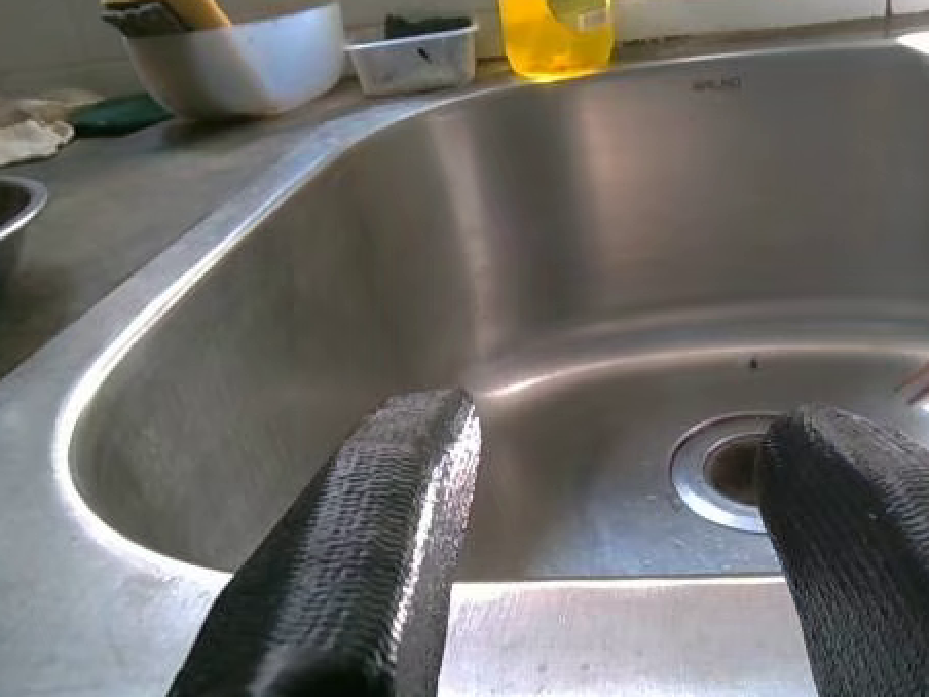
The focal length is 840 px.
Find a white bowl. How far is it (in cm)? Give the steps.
Position in the image: (257, 68)
Endpoints: (144, 87), (344, 51)
Apparent size = √((344 - 144)² + (87 - 51)²) = 203 px
Real size ≈ 11.9 cm
Distance = focal length × real size / apparent size = 840 × 11.9 / 203 = 49.2 cm
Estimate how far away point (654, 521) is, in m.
0.455
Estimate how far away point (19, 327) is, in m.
0.263
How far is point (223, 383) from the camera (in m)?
0.279
